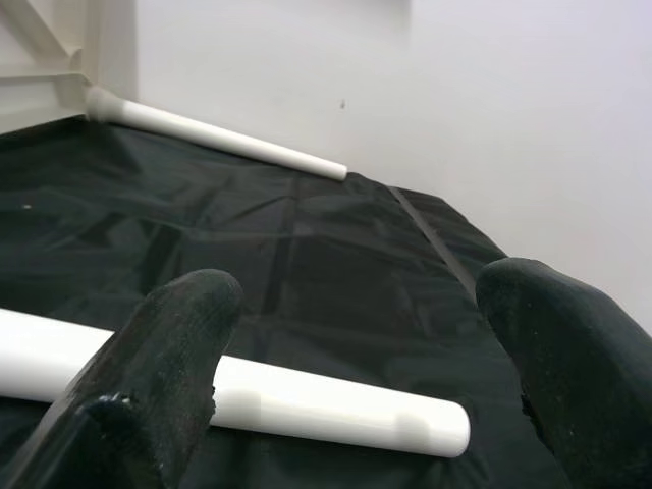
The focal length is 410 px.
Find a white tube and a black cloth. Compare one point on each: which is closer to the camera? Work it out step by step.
White tube: at (107, 107), depth: about 55.4 cm
Black cloth: at (112, 211), depth: about 30.8 cm
Compare the depths: 30.8 < 55.4
Closer to the camera: black cloth
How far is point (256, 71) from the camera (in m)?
0.597
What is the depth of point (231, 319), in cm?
9.3
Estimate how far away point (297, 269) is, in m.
0.317
